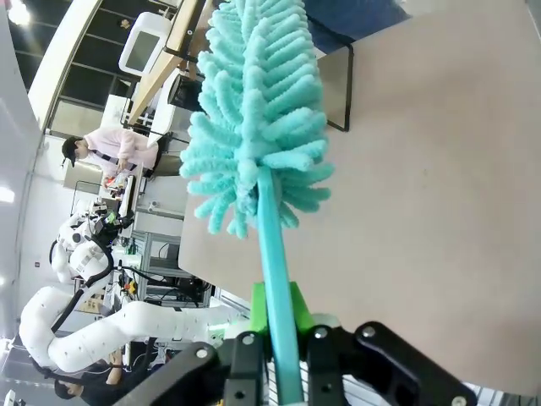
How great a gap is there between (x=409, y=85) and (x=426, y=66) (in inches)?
1.91

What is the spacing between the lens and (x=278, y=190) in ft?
0.487

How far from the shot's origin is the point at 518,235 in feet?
0.965

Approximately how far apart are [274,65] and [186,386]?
0.154m

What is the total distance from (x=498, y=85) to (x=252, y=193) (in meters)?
0.432

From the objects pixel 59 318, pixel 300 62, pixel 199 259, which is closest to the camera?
pixel 300 62

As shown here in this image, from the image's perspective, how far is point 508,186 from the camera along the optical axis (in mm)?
314

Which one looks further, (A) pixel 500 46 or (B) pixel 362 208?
(B) pixel 362 208

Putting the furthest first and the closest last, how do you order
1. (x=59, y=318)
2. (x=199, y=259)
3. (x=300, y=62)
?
1. (x=199, y=259)
2. (x=59, y=318)
3. (x=300, y=62)

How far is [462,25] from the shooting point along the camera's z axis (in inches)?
14.75

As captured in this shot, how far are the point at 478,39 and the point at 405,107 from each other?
7.52 inches

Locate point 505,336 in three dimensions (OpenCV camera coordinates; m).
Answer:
(0.306, 0.157, 0.281)

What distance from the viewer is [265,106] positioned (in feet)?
0.473

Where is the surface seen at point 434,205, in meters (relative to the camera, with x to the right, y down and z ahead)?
(0.257, -0.010, 0.421)

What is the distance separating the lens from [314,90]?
0.483ft

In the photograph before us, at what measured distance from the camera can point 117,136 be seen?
7.160 ft

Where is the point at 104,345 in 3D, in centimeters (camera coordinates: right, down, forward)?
(-48.7, 40.3, 78.6)

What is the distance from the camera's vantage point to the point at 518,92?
30.0cm

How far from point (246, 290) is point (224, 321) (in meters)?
0.219

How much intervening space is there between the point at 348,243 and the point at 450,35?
433 millimetres

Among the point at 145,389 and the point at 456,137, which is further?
the point at 456,137

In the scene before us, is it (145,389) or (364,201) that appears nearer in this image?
(145,389)

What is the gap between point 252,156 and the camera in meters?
0.140
